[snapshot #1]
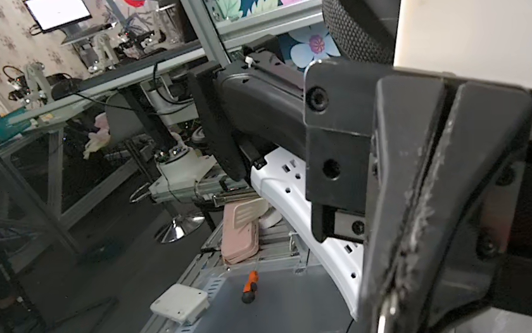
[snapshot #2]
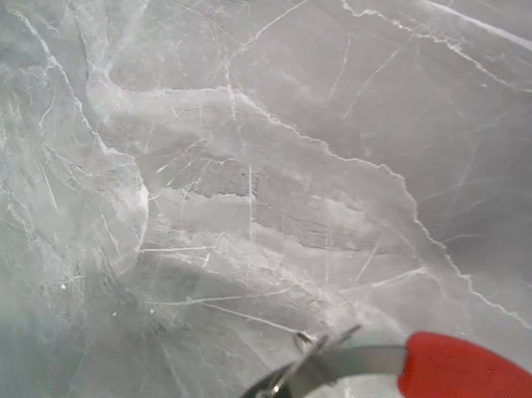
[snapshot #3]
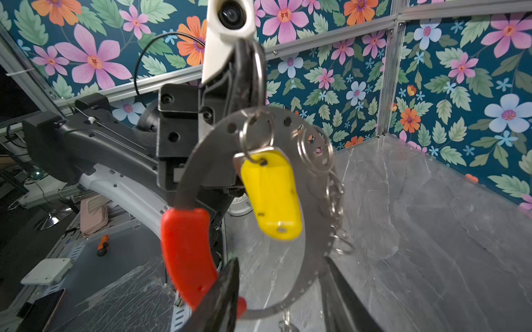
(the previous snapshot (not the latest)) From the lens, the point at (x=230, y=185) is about 27.8 cm away.
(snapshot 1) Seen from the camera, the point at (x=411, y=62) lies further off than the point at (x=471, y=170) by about 5.2 cm.
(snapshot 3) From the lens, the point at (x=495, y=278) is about 35.6 cm away.
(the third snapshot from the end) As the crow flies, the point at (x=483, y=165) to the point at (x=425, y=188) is 1.7 cm.
